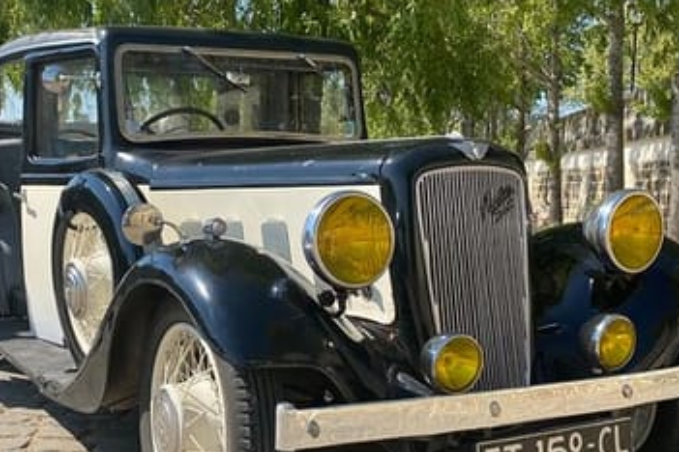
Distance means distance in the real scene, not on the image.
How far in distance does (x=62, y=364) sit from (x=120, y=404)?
2.29 feet

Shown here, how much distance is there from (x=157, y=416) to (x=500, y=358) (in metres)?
1.18

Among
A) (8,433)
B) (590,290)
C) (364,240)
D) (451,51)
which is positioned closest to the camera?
(364,240)

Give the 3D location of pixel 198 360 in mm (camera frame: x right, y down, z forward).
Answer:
(-477, 454, 3036)

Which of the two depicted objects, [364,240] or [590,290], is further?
[590,290]

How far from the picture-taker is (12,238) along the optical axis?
198 inches

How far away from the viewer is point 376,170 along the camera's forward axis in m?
2.99

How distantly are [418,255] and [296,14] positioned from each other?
4543 mm

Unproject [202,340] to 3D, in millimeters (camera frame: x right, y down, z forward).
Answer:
(-434, 364, 2840)

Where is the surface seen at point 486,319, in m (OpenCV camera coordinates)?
(0.48, 0.31, 3.09)

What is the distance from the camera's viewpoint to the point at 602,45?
48.9 feet

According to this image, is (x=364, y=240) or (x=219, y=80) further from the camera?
(x=219, y=80)

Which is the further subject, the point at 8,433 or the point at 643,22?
the point at 643,22

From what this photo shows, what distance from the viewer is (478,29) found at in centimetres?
836

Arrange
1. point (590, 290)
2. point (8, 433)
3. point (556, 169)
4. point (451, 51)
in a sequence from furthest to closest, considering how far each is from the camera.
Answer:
point (556, 169) > point (451, 51) > point (8, 433) > point (590, 290)

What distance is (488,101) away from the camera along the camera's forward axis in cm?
833

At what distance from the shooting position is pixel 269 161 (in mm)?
3340

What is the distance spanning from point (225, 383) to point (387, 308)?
61 cm

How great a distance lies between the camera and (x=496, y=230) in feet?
10.3

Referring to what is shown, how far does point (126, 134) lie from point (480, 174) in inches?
67.1

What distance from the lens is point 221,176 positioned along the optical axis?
3.44 m

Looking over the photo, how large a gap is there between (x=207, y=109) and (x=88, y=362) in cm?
146

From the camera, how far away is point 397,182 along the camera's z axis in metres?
2.95
